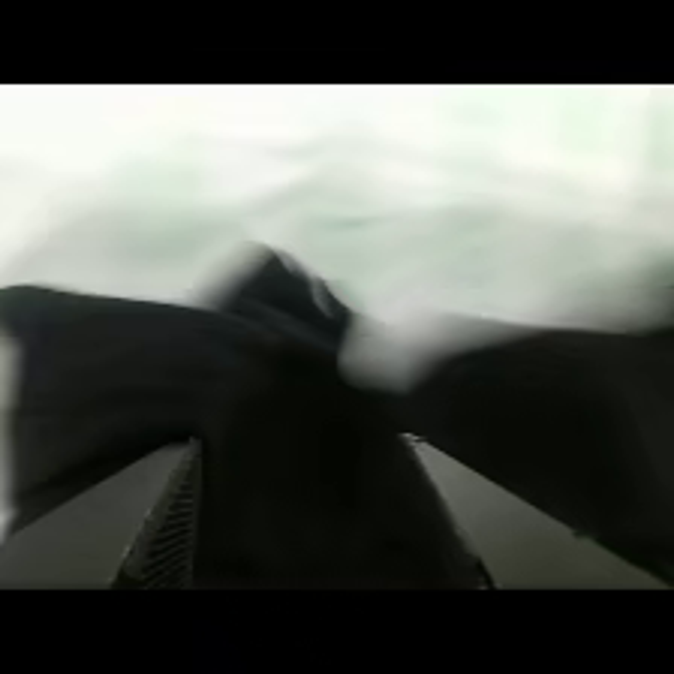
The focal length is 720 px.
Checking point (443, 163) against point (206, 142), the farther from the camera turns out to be point (443, 163).
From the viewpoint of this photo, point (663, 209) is 41.9 cm away.
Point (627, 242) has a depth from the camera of 40.1 cm.
